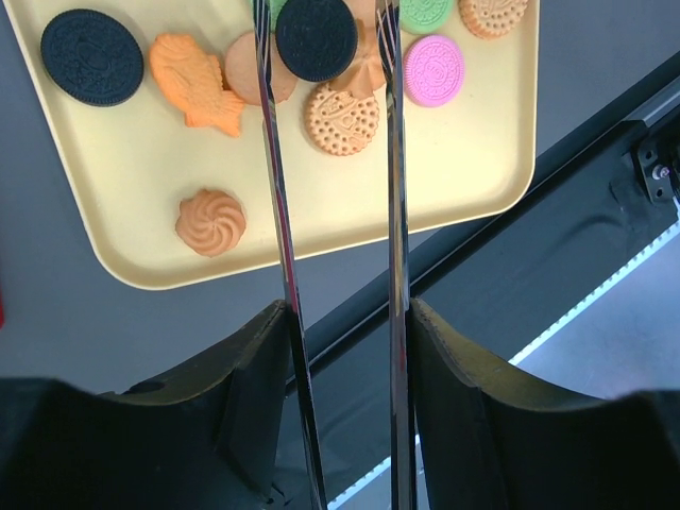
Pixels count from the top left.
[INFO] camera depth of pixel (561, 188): 0.346 meters
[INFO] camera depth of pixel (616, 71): 0.328 meters
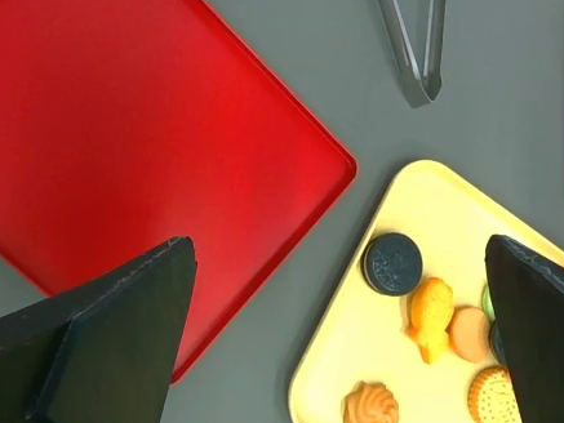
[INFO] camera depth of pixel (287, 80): 0.364 meters
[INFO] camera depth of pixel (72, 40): 0.326 meters
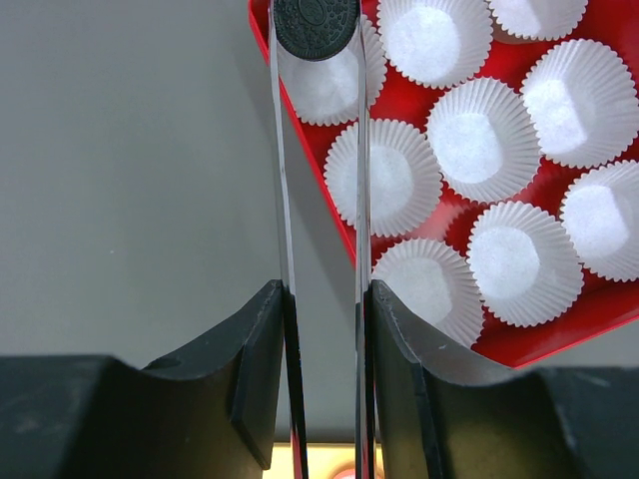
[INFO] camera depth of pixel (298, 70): 0.255 meters
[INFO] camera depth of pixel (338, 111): 0.255 meters
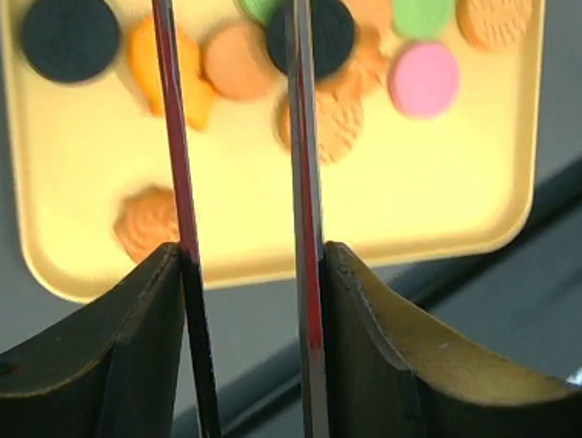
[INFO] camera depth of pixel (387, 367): 0.081 meters
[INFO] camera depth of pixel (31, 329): 0.309 meters
